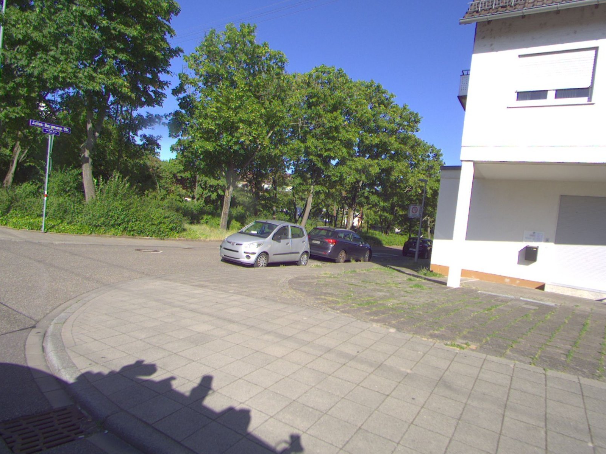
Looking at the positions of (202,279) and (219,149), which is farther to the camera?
(219,149)

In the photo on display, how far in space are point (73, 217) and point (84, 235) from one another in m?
1.01

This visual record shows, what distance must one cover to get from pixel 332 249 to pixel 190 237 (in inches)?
295

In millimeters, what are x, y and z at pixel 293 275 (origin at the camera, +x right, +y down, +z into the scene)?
(-264, 1333, 10535)

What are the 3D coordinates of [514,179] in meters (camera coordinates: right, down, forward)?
(6.98, -1.49, 12.05)

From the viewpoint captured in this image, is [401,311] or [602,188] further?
[602,188]

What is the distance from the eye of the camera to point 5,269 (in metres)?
7.60

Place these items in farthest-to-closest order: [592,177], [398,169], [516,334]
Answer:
[398,169] > [592,177] > [516,334]

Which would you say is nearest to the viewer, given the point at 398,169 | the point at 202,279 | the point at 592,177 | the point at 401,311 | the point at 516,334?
the point at 516,334

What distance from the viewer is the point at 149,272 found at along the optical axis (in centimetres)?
924

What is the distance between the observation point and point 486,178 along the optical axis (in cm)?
1251

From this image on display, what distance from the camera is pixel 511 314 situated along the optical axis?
23.4ft

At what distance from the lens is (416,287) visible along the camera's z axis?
9.70m

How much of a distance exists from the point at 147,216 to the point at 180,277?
9.47 meters

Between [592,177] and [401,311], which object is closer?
[401,311]

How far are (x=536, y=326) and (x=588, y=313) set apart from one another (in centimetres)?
320

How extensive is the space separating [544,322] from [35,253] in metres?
11.8

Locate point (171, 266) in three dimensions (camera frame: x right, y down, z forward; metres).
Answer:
(-3.58, 1.06, 10.42)

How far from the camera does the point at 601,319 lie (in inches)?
296

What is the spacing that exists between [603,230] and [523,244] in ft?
7.03

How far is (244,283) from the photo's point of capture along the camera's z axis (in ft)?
27.7

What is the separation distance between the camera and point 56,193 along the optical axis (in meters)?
16.3

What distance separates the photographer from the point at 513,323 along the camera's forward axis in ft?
20.6
